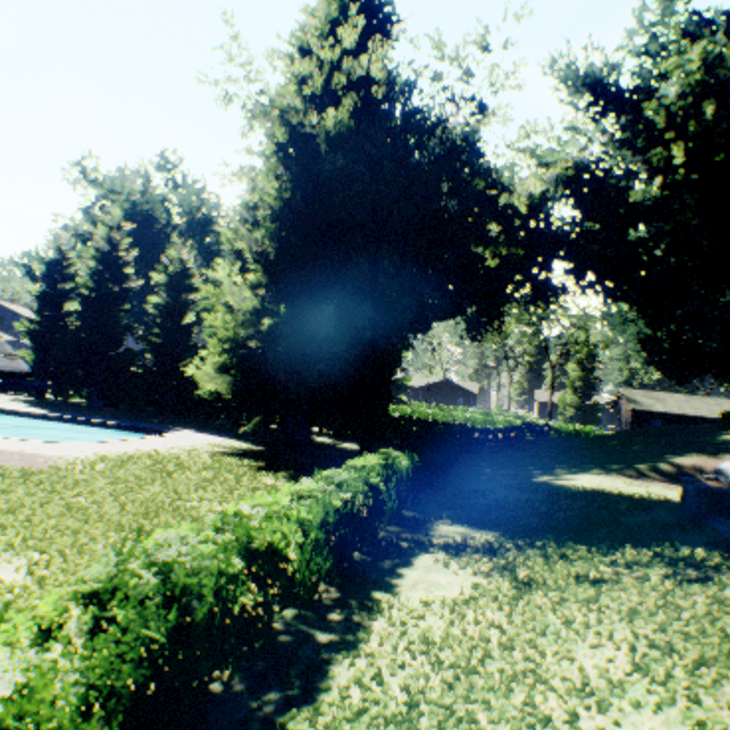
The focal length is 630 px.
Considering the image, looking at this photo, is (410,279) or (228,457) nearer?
(228,457)

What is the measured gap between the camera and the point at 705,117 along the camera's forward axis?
121ft

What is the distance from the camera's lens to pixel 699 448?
108 feet

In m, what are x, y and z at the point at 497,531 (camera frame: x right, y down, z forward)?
(3.68, 4.61, 17.15)

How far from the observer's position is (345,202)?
93.8 feet

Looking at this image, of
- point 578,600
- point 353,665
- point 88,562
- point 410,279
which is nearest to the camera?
point 353,665

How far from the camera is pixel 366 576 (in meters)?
12.1

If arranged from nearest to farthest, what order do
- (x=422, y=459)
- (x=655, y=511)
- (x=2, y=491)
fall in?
(x=2, y=491)
(x=655, y=511)
(x=422, y=459)

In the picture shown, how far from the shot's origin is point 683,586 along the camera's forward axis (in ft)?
34.2

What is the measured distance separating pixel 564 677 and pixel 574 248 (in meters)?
44.6

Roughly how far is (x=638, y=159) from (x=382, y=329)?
23778 millimetres

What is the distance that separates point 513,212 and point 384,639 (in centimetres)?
4507

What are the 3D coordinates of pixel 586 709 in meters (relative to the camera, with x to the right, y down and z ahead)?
(2.36, 3.67, 6.47)

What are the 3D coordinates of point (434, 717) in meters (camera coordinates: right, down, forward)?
(0.73, 3.70, 6.45)

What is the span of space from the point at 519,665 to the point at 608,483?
2005 centimetres

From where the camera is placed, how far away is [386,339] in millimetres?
33618

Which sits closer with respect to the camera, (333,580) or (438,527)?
(333,580)

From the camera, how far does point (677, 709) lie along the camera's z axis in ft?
20.9

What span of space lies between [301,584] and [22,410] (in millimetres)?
33868

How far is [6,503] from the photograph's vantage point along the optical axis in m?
15.3

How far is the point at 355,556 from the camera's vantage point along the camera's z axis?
1363 centimetres

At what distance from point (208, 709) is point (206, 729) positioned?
1.36 feet
